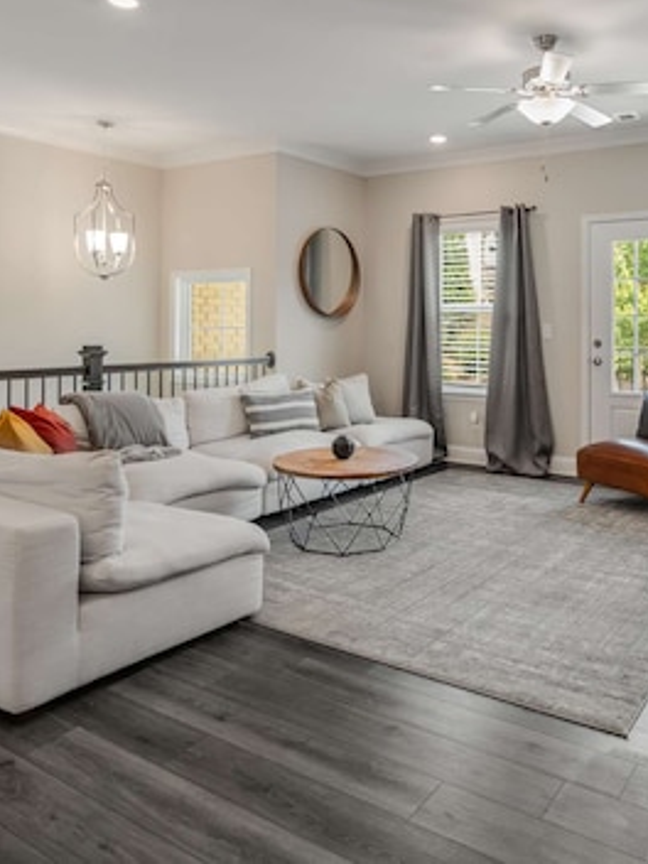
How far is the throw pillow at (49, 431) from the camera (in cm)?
377.0
